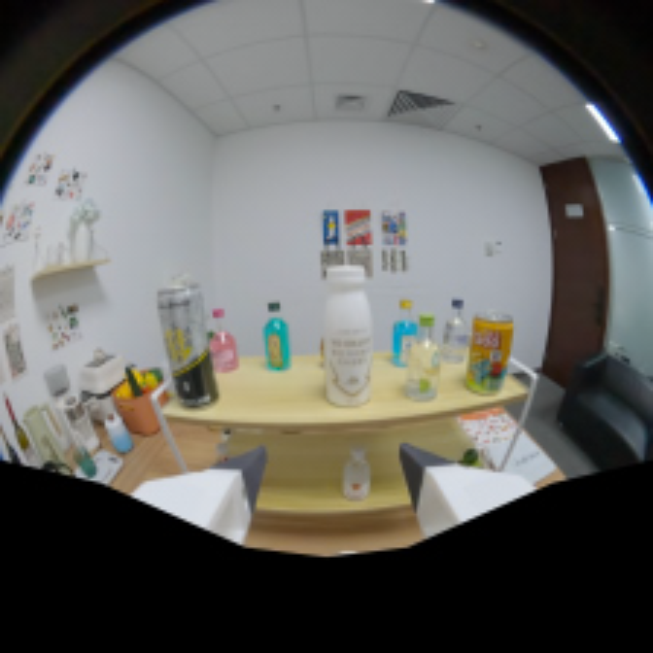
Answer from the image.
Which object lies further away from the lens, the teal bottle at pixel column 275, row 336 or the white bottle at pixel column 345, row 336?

teal bottle

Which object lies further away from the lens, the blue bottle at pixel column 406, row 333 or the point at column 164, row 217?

point at column 164, row 217

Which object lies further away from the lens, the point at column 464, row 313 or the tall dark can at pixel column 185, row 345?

point at column 464, row 313

